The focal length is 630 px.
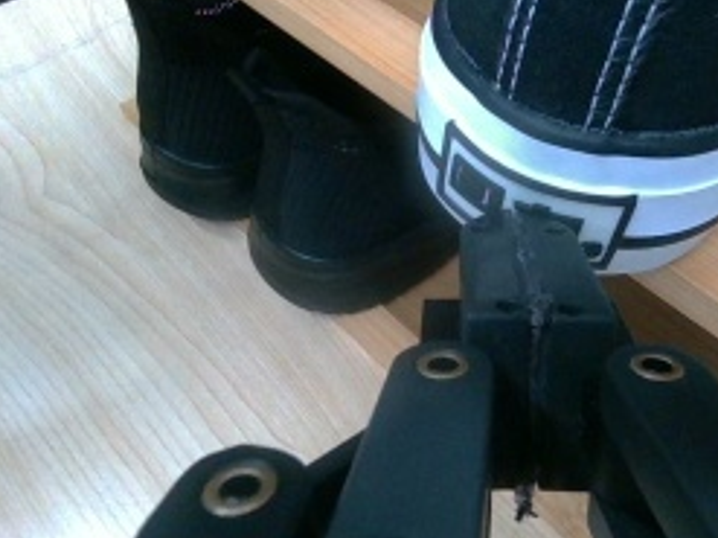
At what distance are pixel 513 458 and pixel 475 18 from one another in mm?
70

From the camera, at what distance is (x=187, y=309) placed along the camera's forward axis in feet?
1.125

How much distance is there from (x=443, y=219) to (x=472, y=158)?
0.674ft

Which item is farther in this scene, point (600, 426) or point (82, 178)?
point (82, 178)

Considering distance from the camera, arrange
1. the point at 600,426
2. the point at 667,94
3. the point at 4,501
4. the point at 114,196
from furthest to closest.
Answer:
the point at 114,196 > the point at 4,501 > the point at 667,94 > the point at 600,426

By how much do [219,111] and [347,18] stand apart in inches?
6.27

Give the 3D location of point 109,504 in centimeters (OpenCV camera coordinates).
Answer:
(-10.5, 10.0, 29.3)

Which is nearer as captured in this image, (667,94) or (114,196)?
(667,94)

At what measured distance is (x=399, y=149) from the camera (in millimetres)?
271

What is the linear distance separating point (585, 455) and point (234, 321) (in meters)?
0.272

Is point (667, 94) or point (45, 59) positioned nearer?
point (667, 94)

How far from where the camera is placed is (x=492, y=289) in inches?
3.35

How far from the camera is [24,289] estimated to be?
358mm

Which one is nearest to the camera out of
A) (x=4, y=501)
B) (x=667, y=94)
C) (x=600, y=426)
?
(x=600, y=426)

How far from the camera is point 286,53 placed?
9.92 inches

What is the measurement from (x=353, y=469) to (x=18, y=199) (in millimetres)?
391

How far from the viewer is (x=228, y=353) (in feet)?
1.073

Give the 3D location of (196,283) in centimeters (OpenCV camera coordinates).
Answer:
(-8.4, 0.7, 35.1)

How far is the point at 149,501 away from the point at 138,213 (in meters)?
0.163

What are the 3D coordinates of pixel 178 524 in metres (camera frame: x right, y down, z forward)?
(-0.015, 0.022, 0.058)

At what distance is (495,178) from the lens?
0.340 feet

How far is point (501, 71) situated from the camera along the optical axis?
0.305ft

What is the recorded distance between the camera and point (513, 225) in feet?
0.336
